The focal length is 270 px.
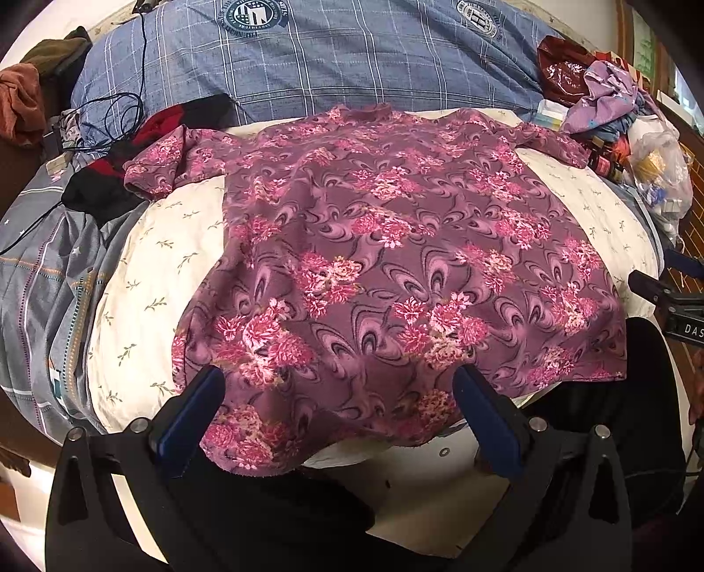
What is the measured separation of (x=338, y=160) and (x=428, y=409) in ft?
0.81

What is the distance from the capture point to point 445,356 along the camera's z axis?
152 mm

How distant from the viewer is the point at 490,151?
0.862 ft

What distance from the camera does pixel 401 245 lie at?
185 millimetres

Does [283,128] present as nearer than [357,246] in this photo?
No

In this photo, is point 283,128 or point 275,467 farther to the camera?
point 283,128

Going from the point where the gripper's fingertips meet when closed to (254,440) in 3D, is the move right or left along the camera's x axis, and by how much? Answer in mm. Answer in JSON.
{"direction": "left", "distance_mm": 49}

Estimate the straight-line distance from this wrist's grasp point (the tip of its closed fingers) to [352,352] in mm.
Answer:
22

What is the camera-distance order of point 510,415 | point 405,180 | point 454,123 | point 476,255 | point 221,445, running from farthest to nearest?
point 454,123 > point 405,180 > point 476,255 > point 221,445 > point 510,415

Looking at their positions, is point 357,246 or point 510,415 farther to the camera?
point 357,246

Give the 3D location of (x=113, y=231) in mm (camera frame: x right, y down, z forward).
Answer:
(-326, -83, 284)

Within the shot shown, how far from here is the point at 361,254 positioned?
0.599 ft

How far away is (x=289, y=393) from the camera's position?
141 mm

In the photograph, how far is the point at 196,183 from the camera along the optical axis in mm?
316

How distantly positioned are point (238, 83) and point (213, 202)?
1.097ft

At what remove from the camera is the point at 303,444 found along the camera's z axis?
0.479ft

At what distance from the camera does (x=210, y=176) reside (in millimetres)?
319

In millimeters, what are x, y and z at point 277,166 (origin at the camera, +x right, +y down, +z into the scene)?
(-70, -141, 284)

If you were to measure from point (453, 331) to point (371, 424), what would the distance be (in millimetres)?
76

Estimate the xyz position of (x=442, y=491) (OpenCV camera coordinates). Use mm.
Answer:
(192, 374, 372)

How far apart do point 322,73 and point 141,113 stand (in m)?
0.39

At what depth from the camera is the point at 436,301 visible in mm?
163

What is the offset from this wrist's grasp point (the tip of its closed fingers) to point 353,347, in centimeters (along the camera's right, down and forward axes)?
(0.9, -0.2, 2.1)

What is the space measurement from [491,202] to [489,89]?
1.592ft

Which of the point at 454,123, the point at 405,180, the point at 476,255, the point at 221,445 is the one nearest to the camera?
the point at 221,445

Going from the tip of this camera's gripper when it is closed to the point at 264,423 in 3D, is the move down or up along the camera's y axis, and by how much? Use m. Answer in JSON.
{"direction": "down", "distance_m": 0.041}

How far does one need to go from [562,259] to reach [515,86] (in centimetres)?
58.6
